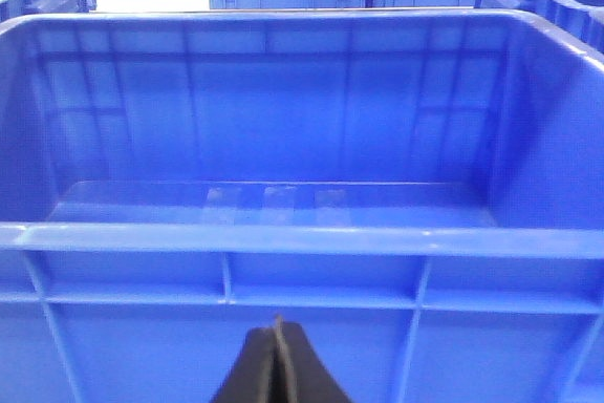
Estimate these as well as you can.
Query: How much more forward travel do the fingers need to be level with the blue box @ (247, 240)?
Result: Roughly 5.9 cm
